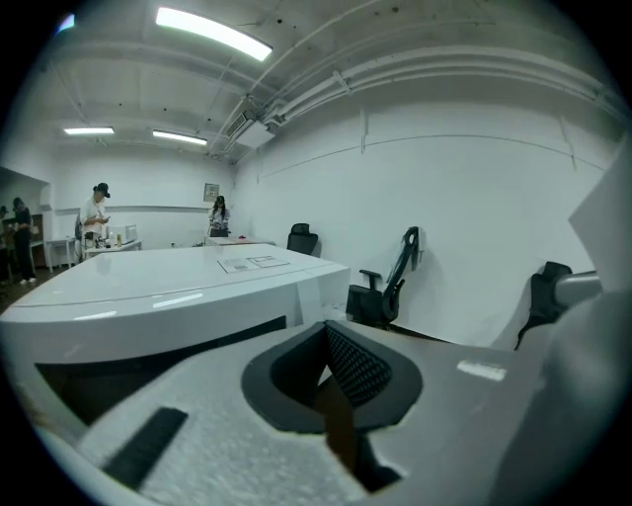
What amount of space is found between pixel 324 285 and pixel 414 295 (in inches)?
62.08

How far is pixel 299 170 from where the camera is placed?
7.573 feet

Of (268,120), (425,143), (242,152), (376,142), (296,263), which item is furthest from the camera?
(242,152)

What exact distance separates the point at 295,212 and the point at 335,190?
80.7 centimetres

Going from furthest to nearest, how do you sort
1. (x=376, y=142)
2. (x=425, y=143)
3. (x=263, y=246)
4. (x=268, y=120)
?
(x=268, y=120) → (x=376, y=142) → (x=425, y=143) → (x=263, y=246)

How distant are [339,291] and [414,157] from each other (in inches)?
68.86

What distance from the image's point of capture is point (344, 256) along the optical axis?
189.0 centimetres

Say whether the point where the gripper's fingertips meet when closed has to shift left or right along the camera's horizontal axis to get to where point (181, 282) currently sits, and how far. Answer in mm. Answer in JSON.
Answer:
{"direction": "left", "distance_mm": 154}

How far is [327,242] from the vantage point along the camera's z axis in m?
2.041

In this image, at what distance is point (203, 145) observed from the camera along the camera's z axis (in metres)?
2.963

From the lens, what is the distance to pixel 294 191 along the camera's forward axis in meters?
2.411

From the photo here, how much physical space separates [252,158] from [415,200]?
395.4 cm

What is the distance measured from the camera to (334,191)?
191.6 cm

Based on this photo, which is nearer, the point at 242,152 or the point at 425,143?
the point at 425,143

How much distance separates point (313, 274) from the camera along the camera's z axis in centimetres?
19.9

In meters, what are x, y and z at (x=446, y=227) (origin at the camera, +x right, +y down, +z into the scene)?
(1.200, -0.222, 1.143)

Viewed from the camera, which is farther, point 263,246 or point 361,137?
point 361,137

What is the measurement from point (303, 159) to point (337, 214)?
3.940 feet

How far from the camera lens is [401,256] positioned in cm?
109.6

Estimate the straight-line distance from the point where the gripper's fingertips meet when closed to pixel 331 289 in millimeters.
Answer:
107

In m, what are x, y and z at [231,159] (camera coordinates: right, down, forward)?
(-2.797, -2.940, 3.933)

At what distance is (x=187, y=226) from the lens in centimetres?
348.9

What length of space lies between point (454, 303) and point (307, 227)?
6.292 ft

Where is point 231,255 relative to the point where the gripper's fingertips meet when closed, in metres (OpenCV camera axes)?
(-0.172, -0.046, 0.146)

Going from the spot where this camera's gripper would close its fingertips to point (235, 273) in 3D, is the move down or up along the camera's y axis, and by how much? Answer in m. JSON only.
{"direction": "up", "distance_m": 0.026}

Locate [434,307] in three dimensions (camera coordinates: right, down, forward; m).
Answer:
(1.168, 0.571, 1.230)
